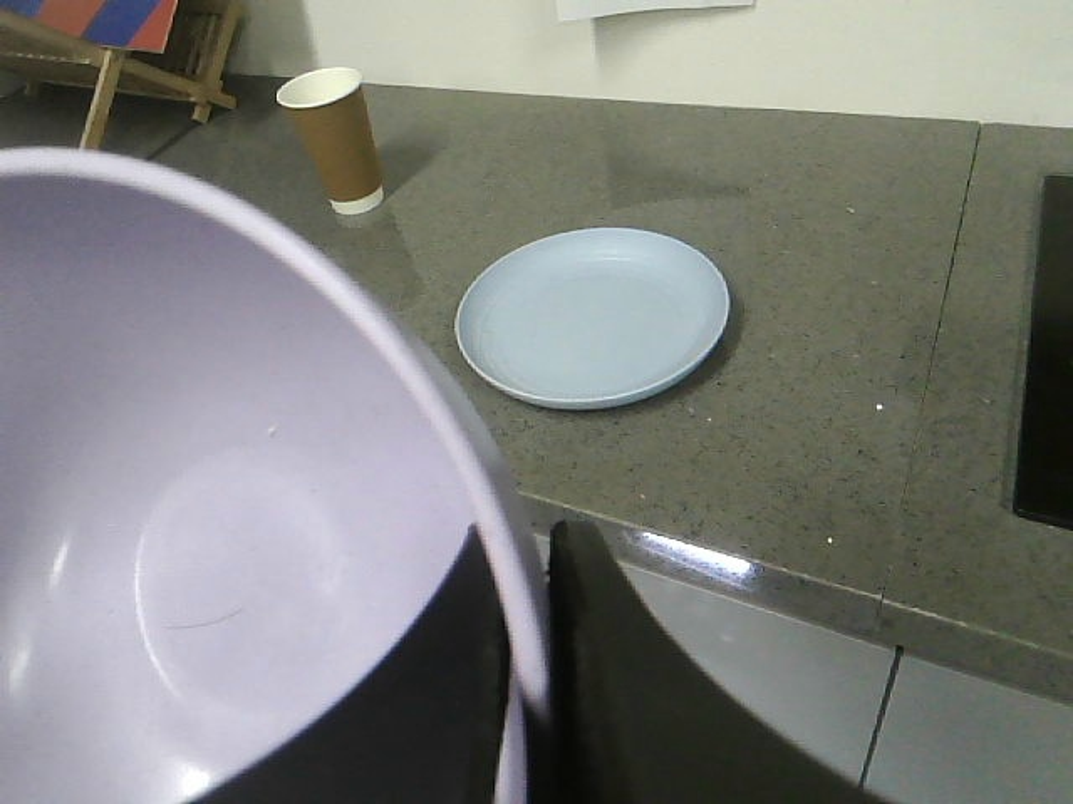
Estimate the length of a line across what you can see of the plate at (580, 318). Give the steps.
Physical span ~ 22.0 cm
Edges: (456, 318), (726, 318)
Apparent span = 726 - 456 = 270 px
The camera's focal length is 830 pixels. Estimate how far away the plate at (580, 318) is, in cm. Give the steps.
Depth = focal length * physical span / apparent span = 830 * 22.0 / 270 = 67.6 cm
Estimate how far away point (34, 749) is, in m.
0.150
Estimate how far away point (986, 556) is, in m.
0.493
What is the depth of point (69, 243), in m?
0.126
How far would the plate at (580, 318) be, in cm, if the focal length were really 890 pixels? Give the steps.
Depth = focal length * physical span / apparent span = 890 * 22.0 / 270 = 72.5 cm
